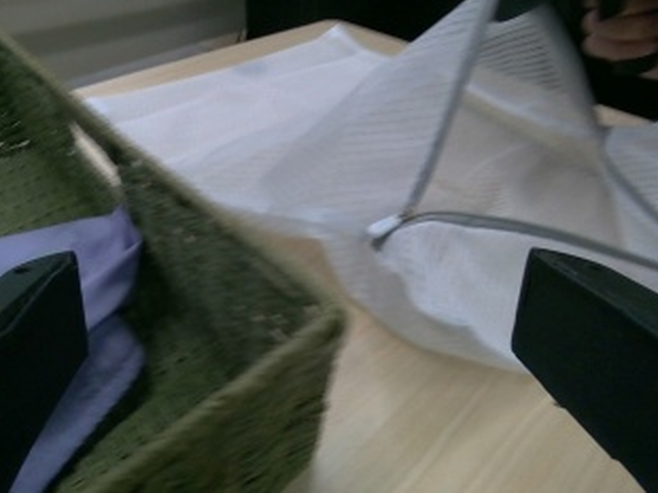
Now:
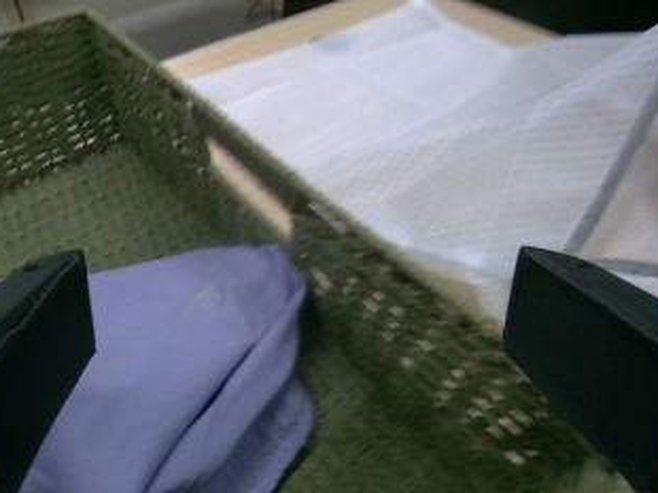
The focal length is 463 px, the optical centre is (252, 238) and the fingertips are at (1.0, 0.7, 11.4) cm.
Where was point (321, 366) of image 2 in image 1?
[171, 330]
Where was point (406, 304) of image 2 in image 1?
[210, 243]
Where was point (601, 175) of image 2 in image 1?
[429, 134]
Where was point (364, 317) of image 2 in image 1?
[184, 262]
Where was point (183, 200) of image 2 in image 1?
[75, 195]
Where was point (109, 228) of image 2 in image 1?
out of view
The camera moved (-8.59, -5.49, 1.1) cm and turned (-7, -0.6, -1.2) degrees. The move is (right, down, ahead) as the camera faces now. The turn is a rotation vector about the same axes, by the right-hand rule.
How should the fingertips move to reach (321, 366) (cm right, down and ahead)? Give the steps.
Same point in image 1: (171, 330)
Lens distortion: small
With the camera's turn undone = (171, 330) rotated by (7, 0.6, 1.2) degrees = (176, 271)
Parallax in x = 176 - 321 = -145 px
Pixels from centre = 176 - 252 = -76 px
Depth = (focal length · move right - pixels from centre · move ahead) / parallax = (463 · (-8.59) - (-76) · 1.1) / (-145) = (-3977.17 - (-83.6)) / (-145) = -3893.57 / (-145) = 26.9 cm
Right of the camera = (x - centre x) · depth / focal length = (321 - 252) · 26.9 / 463 = 4.0 cm
Down from the camera = (y - centre y) · depth / focal length = (366 - 238) · 26.9 / 463 = 7.4 cm
Offset = (right, down, depth) - fingertips = (4.0, 7.4, 26.9) - (1.0, 0.7, 11.4) = (3.0, 6.7, 15.5) cm
If I closed now, would that point be between the fingertips? no
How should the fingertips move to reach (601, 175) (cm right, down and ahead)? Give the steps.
Same point in image 1: (429, 134)
Lens distortion: small
With the camera's turn undone = (429, 134) rotated by (7, 0.6, 1.2) degrees = (444, 76)
Parallax in x = 444 - 601 = -157 px
Pixels from centre = 444 - 252 = 192 px
Depth = (focal length · move right - pixels from centre · move ahead) / parallax = (463 · (-8.59) - 192 · 1.1) / (-157) = (-3977.17 - 211.2) / (-157) = -4188.37 / (-157) = 26.7 cm
Right of the camera ≈ 20.4 cm
Down from the camera ≈ -3.7 cm
Offset = (right, down, depth) - fingertips = (20.4, -3.7, 26.7) - (1.0, 0.7, 11.4) = (19.4, -4.4, 15.3) cm
If I closed now, would that point be between the fingertips? no
